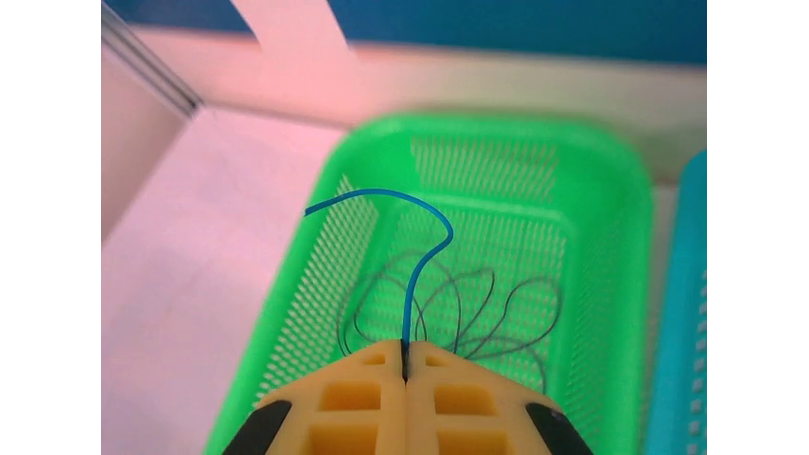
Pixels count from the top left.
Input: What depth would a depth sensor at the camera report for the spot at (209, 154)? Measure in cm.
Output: Roughly 55.0 centimeters.
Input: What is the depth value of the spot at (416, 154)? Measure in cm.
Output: Roughly 35.9 centimeters.
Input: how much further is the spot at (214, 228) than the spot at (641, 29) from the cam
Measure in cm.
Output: Roughly 24.9 centimeters.
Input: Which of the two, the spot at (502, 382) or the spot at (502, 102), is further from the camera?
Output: The spot at (502, 102).
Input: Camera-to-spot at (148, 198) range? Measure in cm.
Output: Roughly 54.8 centimeters.
